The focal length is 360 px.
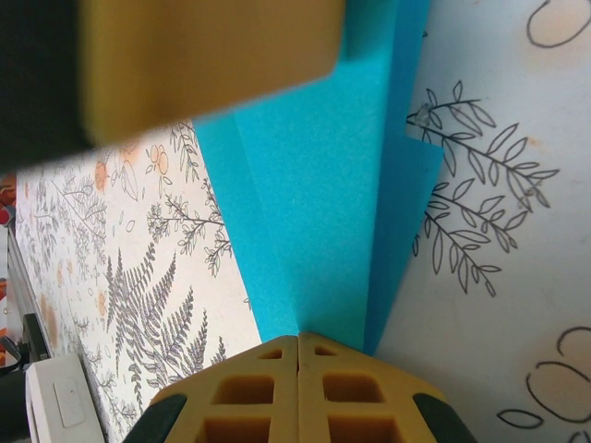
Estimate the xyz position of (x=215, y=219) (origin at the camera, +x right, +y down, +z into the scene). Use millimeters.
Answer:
(-29, -1, 130)

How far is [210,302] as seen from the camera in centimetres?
13.4

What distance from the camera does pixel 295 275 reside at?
0.285ft

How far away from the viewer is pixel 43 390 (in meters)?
0.243

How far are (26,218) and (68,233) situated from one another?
0.205 m

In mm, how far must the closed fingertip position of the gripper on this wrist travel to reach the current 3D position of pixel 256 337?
26

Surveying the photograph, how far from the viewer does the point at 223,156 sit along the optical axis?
4.07 inches

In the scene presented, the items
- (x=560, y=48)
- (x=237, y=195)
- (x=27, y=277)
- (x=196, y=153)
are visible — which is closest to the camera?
(x=560, y=48)

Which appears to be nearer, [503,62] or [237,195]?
[503,62]

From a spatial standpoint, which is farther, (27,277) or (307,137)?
(27,277)

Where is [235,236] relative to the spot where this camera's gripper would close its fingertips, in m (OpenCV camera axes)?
(-0.019, -0.029, 0.015)

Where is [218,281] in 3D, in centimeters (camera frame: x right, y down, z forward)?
(-2.8, 2.2, 13.0)

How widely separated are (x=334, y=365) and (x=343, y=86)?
55 mm

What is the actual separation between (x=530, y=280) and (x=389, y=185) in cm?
3.0

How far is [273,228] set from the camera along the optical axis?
85mm

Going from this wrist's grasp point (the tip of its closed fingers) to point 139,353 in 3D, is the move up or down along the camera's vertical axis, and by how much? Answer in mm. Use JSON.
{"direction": "down", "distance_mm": 34}

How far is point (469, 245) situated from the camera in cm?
6.8

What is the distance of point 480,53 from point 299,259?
0.179 feet

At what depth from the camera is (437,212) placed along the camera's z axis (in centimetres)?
7.2

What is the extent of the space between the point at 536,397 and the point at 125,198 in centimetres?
19.1

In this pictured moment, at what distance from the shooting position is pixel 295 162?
0.075 metres

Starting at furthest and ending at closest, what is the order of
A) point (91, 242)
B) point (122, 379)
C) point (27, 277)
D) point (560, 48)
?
point (27, 277) > point (91, 242) > point (122, 379) > point (560, 48)

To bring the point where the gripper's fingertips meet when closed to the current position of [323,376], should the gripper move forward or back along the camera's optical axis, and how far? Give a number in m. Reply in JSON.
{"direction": "back", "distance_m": 0.023}

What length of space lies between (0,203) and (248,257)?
1.986 feet

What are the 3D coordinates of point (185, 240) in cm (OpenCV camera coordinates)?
(-4.5, 0.8, 14.7)

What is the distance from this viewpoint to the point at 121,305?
0.667 ft
